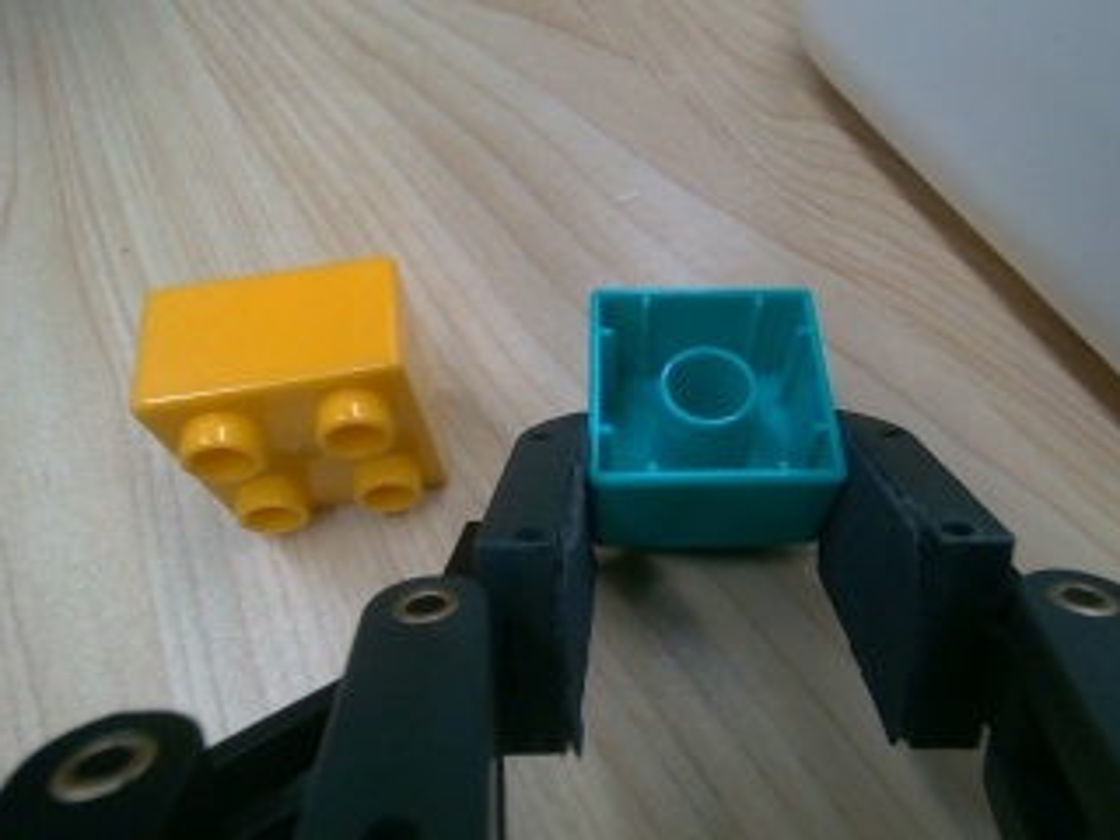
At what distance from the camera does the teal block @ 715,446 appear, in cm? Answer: 8.9 centimetres
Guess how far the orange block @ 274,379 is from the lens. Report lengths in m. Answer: 0.091 metres
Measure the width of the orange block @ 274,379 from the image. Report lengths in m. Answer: 0.032 metres
